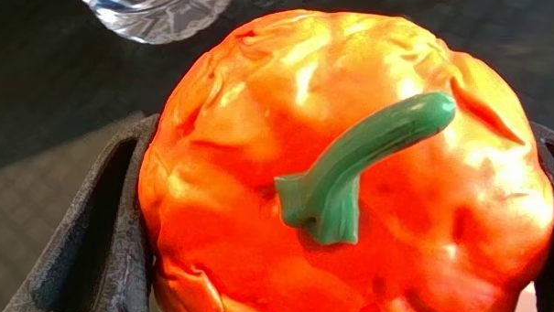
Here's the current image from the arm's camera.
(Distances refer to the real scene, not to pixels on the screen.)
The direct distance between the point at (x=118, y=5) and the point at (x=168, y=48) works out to 1.3 in.
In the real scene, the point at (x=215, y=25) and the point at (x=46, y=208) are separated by 4.4 in, point to point.
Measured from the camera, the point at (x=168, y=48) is 11.0 in away.
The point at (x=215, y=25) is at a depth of 11.0 in.
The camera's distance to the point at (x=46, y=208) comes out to 9.9 in.
